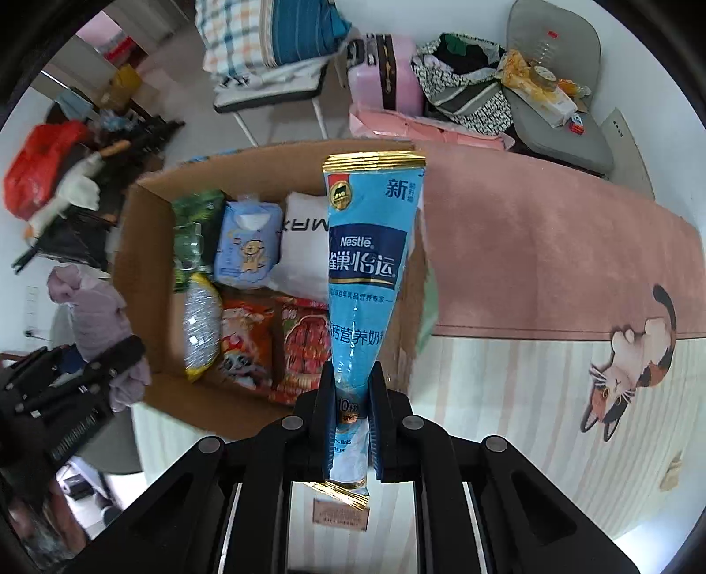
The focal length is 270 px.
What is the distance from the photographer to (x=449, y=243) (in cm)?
27.5

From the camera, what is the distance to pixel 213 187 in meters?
0.265

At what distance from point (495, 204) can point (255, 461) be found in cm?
32.4

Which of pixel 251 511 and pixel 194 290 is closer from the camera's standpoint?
pixel 251 511

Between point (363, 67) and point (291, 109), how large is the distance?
72.0cm

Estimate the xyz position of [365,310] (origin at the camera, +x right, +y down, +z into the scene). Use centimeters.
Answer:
(0.5, 0.4, 9.4)

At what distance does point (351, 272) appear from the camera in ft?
0.300

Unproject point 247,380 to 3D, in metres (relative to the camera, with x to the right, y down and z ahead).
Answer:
(-0.107, 0.085, 0.261)

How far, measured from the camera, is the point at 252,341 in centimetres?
24.9

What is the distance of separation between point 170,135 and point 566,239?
6.571ft

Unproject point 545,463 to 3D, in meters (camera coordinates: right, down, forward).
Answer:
(0.247, 0.207, 0.230)

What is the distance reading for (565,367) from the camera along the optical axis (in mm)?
240

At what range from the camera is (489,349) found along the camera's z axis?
0.258m

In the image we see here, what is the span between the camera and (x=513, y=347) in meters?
0.254

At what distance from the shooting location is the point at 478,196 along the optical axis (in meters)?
0.273

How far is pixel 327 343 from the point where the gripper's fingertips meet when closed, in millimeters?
114

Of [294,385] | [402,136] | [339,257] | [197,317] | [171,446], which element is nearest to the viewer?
[339,257]

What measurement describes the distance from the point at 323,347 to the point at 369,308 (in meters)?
0.155

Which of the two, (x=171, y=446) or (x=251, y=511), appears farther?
(x=171, y=446)

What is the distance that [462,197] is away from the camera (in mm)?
276

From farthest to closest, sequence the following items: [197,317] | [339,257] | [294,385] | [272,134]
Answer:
[272,134], [197,317], [294,385], [339,257]

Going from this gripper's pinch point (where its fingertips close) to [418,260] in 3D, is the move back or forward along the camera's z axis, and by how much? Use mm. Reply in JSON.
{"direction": "forward", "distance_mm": 53}

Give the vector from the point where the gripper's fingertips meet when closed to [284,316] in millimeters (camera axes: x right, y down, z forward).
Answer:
(-64, -20, 125)

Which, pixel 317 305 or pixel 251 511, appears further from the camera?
pixel 317 305

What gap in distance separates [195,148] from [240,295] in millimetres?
1476

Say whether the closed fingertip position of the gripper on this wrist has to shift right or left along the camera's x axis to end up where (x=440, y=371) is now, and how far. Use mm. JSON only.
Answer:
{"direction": "right", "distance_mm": 92}

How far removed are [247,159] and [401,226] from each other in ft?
0.659
